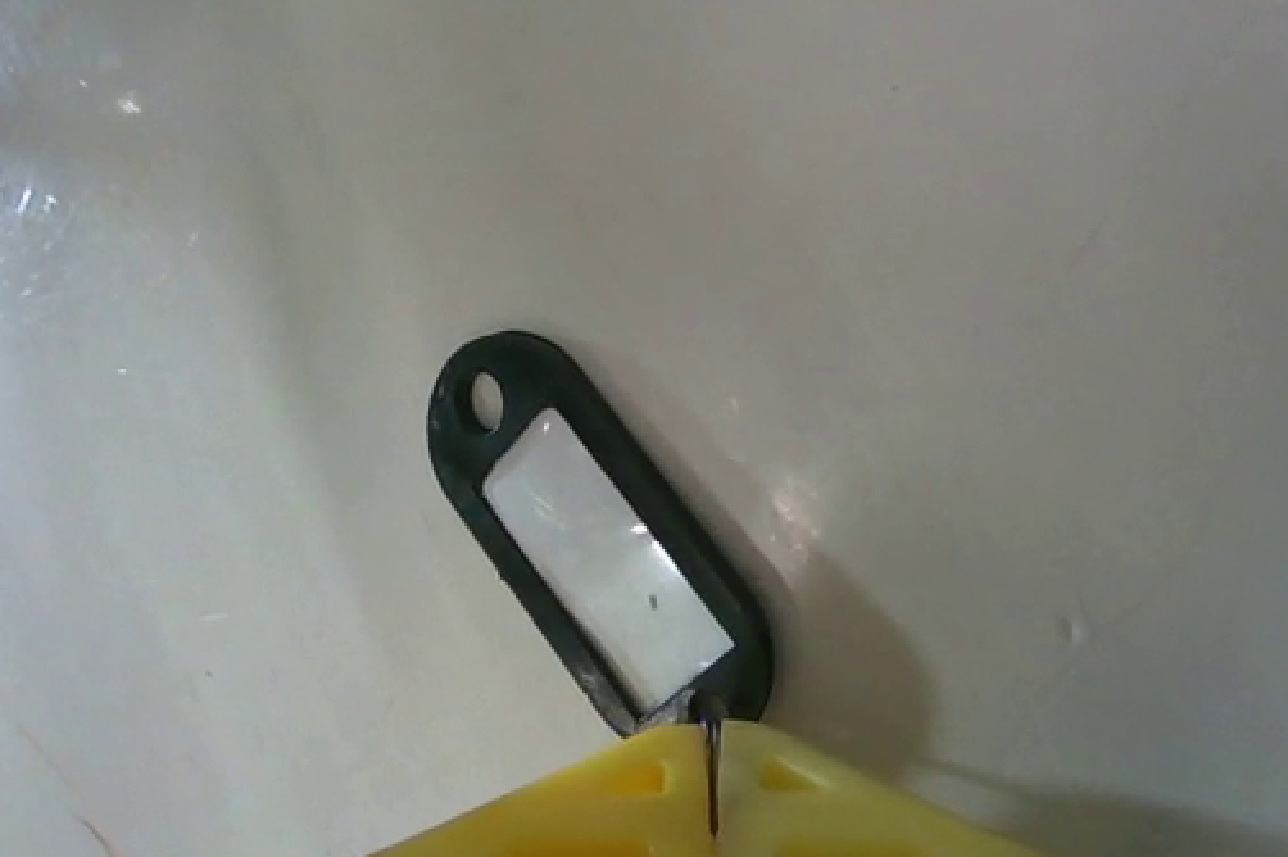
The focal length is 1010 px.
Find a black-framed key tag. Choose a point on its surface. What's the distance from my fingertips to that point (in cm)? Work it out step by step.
Where the fingertips would meet: pixel (715, 778), depth ~ 9.4 cm
Black-framed key tag: pixel (640, 604), depth ~ 10.2 cm
Ahead = object depth - fingertip depth = 10.2 - 9.4 = 0.8 cm
Right of the fingertips ~ -0.7 cm
Down from the fingertips ~ -1.5 cm
Distance = sqrt(ahead**2 + right**2 + down**2) = sqrt(0.8**2 + (-0.7)**2 + (-1.5)**2) = 1.8 cm
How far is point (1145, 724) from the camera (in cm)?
8.3
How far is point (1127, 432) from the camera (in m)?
0.079
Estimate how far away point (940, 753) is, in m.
0.092
